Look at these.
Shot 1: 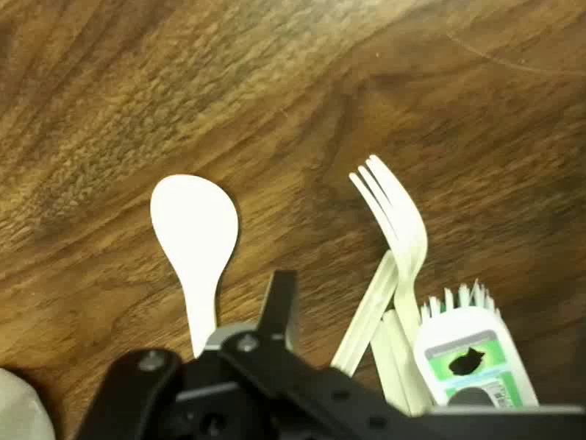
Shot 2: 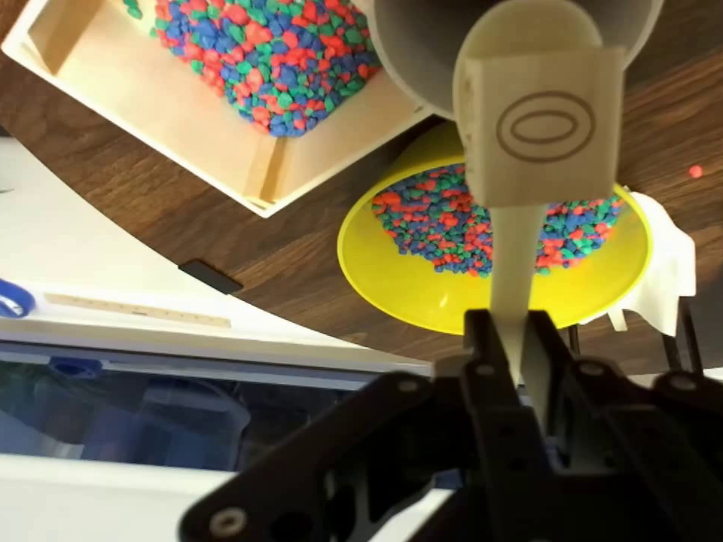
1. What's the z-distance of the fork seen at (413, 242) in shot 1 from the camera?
Measured from the camera, the fork seen at (413, 242) in shot 1 is 0.212 meters away.
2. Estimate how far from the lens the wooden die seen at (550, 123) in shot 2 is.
The distance between the lens and the wooden die seen at (550, 123) in shot 2 is 0.119 meters.
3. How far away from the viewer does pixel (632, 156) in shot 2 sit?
Along the camera's viewing axis, pixel (632, 156) in shot 2 is 0.305 meters out.
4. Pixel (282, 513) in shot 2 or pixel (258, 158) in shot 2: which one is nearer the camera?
Between pixel (282, 513) in shot 2 and pixel (258, 158) in shot 2, the one that comes first in depth is pixel (282, 513) in shot 2.
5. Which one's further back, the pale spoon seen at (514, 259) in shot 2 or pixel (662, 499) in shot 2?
Of the pale spoon seen at (514, 259) in shot 2 and pixel (662, 499) in shot 2, the more remote from the camera is the pale spoon seen at (514, 259) in shot 2.
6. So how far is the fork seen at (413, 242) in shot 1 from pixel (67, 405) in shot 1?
The distance from the fork seen at (413, 242) in shot 1 to pixel (67, 405) in shot 1 is 0.210 meters.
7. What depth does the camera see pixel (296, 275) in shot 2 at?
The distance from the camera to pixel (296, 275) in shot 2 comes out to 0.463 meters.
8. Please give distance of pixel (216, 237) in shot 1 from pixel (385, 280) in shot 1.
The direct distance between pixel (216, 237) in shot 1 and pixel (385, 280) in shot 1 works out to 0.075 meters.
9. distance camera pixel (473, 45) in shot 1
The distance between the lens and pixel (473, 45) in shot 1 is 0.190 meters.
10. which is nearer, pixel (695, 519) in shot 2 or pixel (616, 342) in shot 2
Out of pixel (695, 519) in shot 2 and pixel (616, 342) in shot 2, closest to the camera is pixel (695, 519) in shot 2.
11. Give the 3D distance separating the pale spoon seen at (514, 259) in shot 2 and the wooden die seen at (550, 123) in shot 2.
The pale spoon seen at (514, 259) in shot 2 and the wooden die seen at (550, 123) in shot 2 sit about 0.044 meters from each other.
